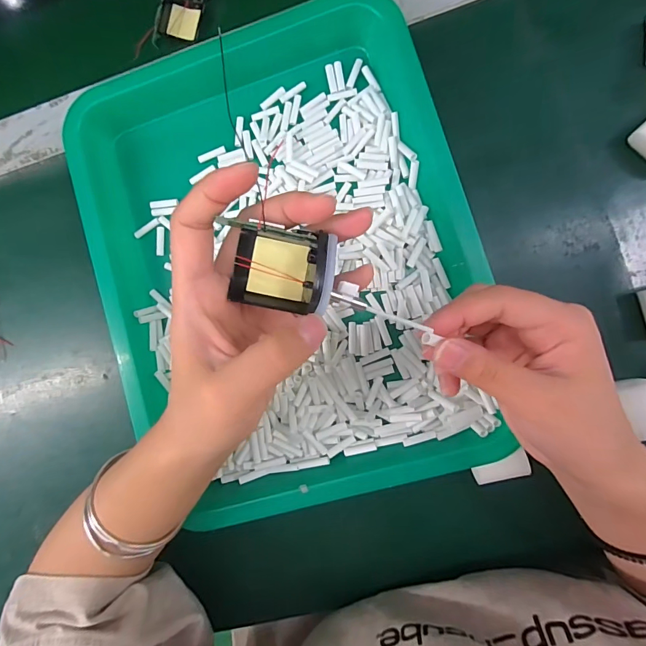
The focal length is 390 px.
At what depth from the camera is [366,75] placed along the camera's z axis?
0.277m

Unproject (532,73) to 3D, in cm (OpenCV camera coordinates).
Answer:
(14.8, -17.9, 27.0)

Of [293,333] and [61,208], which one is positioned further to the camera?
[61,208]

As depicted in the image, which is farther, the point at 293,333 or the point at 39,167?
the point at 39,167

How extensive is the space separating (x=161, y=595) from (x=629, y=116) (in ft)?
1.458

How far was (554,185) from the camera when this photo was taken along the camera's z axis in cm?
27.9

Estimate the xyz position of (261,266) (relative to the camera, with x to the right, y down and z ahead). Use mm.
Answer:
(-28, -26, 168)

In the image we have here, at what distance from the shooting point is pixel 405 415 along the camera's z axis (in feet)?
0.920

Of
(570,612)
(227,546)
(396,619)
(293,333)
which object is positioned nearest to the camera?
(293,333)

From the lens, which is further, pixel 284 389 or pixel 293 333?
pixel 284 389

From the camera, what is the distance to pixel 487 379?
0.184 meters

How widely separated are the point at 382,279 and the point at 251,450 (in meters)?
0.155

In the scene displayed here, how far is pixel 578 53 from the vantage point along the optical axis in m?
0.271

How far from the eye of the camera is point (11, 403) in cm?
31.2

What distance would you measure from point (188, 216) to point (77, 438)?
0.846ft

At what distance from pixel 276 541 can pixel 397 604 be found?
89 mm

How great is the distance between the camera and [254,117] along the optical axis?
28.2 centimetres

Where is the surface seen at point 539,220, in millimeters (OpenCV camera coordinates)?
(154, -75, 283)

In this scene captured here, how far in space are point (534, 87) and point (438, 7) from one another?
96 mm

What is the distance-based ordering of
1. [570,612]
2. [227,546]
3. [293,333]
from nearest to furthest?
[293,333]
[570,612]
[227,546]

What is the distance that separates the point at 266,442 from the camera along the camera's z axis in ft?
0.937

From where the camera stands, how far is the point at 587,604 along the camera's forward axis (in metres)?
0.233

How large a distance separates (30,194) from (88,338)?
0.446 ft
